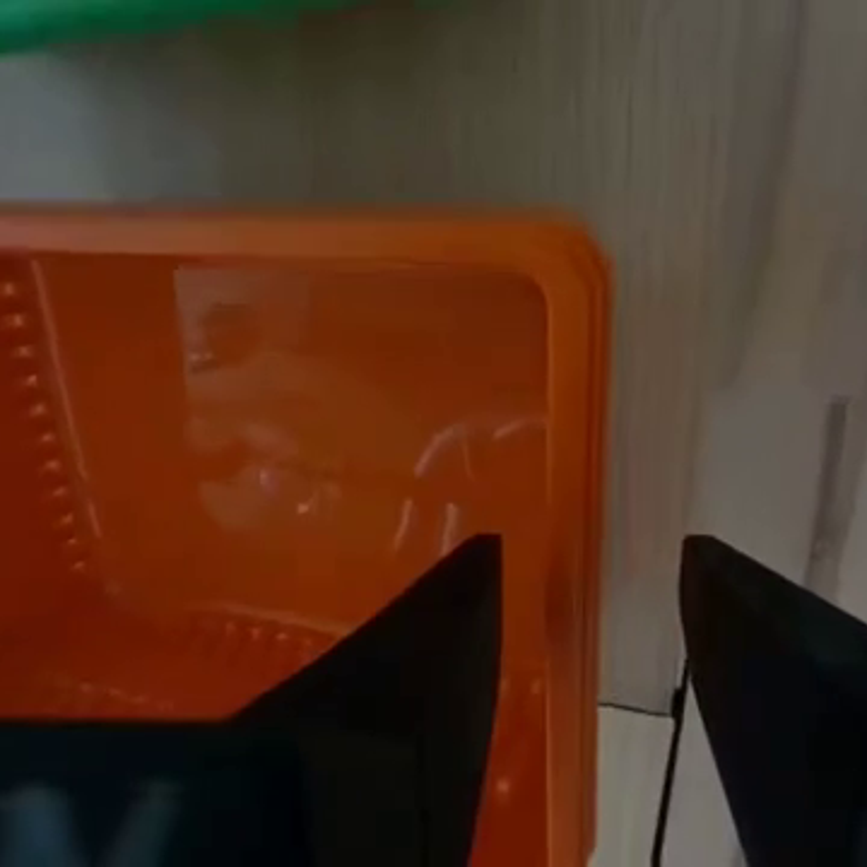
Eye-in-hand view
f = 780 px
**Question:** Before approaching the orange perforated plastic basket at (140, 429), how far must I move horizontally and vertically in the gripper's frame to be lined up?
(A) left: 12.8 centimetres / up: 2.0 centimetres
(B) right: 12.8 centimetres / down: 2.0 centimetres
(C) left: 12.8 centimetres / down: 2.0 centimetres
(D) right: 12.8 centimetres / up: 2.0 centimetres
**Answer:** C

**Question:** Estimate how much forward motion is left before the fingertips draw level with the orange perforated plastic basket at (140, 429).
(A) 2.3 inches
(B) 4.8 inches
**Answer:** B

